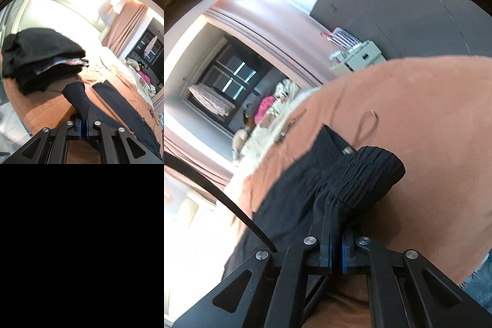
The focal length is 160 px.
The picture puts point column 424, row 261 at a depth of 5.5 centimeters.
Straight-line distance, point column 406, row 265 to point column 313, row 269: 4.6 centimeters.
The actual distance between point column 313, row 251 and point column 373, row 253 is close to 3.1 centimeters.
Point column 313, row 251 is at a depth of 7.4 centimeters.
